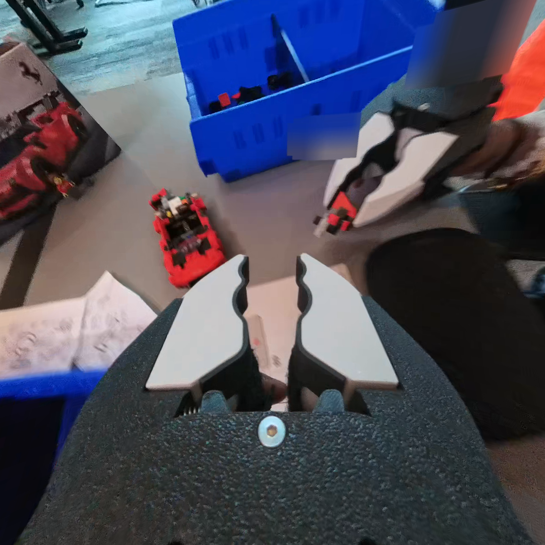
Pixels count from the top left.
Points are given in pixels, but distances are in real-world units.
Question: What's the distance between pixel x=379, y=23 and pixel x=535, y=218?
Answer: 32.6 centimetres

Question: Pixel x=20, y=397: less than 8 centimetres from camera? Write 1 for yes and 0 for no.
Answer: 0

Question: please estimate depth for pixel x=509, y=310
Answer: 19.8 centimetres

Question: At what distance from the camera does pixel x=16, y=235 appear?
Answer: 35.7 centimetres

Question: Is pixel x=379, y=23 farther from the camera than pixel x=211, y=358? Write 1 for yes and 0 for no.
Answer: 1

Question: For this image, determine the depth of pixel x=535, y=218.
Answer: 27.1 centimetres

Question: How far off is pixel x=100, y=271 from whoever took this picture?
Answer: 30.7 centimetres

